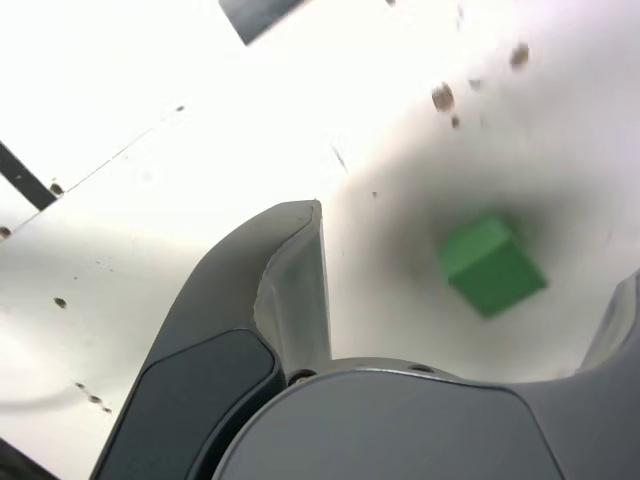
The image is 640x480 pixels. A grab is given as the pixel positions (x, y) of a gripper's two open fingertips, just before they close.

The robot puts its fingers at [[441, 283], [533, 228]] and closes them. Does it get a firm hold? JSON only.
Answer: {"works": true}

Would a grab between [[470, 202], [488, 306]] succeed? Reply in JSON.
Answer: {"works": true}

